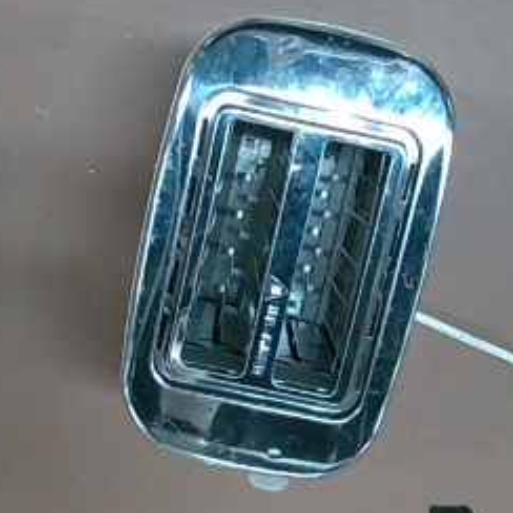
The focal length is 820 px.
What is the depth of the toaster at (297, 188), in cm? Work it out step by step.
Physical size ≈ 24.7 cm
Endpoints: (233, 468), (334, 28)
Size in pixels = sqrt((334 - 233)^2 + (468 - 28)^2) = 451 px
Depth = focal length * physical size / size in pixels = 820 * 24.7 / 451 = 44.9 cm
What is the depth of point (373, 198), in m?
0.46
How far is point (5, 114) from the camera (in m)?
0.61
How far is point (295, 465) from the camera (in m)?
0.46
